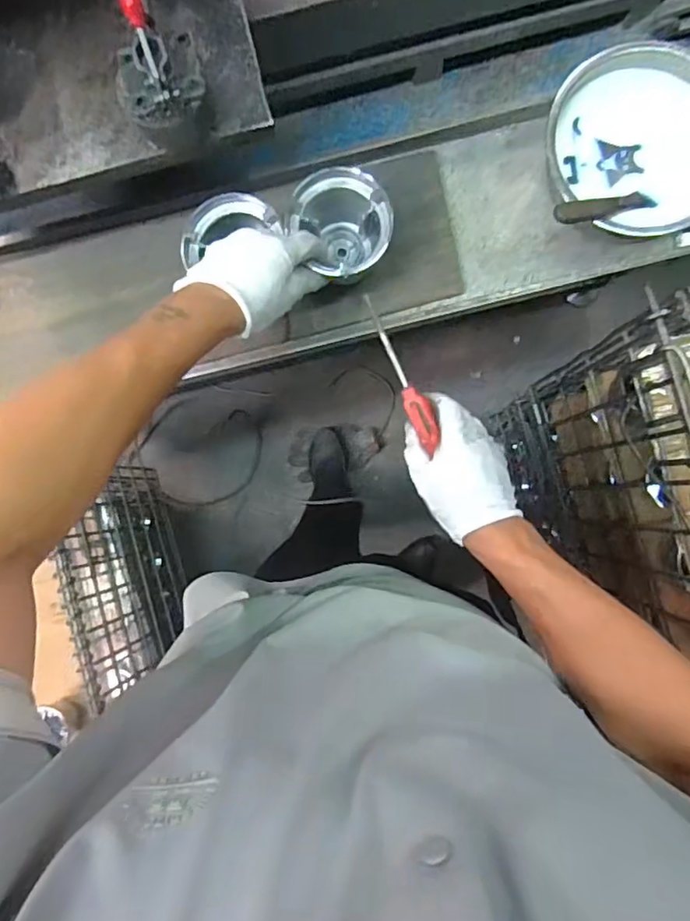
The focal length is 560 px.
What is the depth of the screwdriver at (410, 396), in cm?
48.1
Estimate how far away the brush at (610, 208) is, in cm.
49.8
